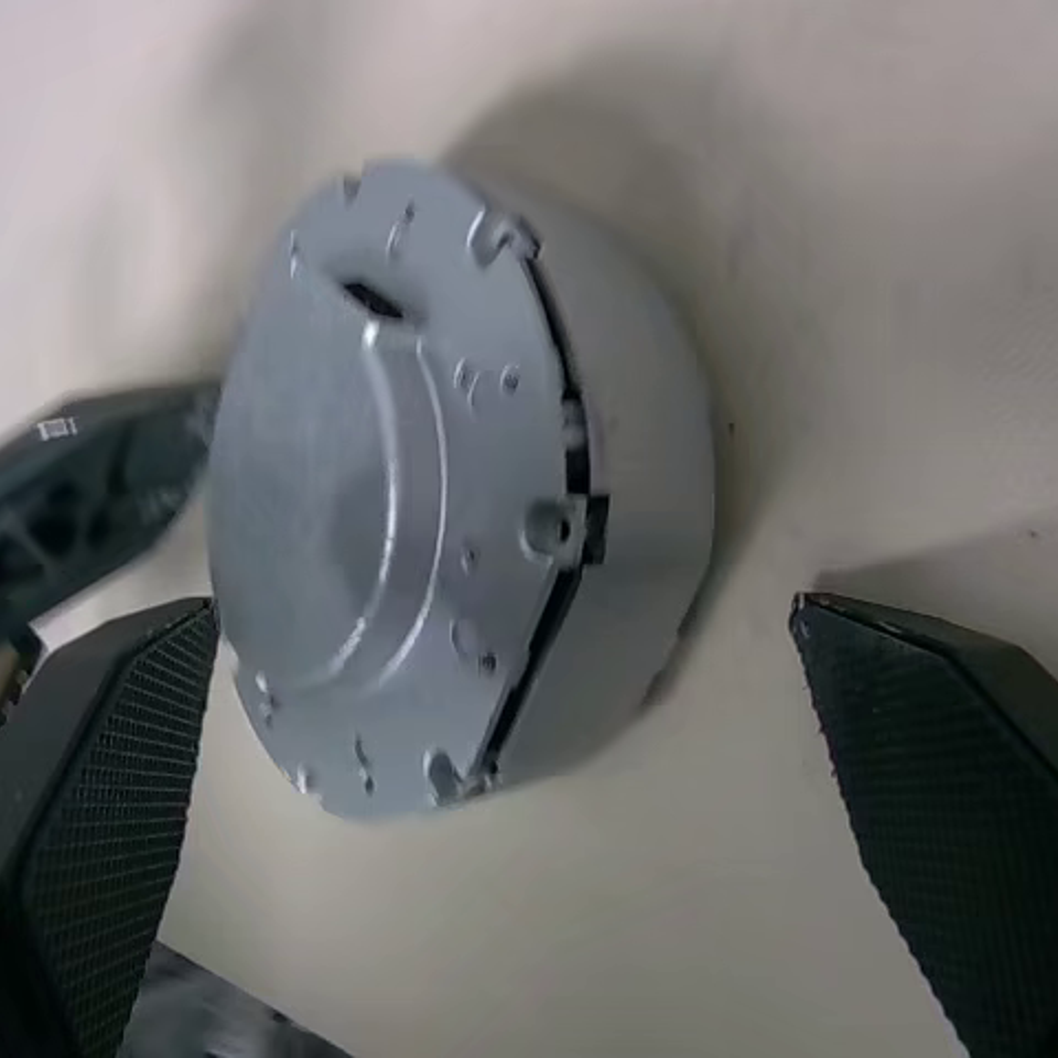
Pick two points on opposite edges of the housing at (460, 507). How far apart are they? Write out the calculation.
True size: about 6.9 cm
Endpoints: (460, 177), (460, 803)
Size in pixels = 803 - 177 = 626 px
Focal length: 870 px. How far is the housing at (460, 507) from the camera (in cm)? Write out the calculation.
Depth = focal length * true size / size in pixels = 870 * 6.9 / 626 = 9.6 cm
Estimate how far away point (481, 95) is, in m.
0.14
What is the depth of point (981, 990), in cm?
7.0
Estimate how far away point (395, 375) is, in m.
0.10
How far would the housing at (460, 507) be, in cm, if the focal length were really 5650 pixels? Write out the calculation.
Depth = focal length * true size / size in pixels = 5650 * 6.9 / 626 = 62.3 cm
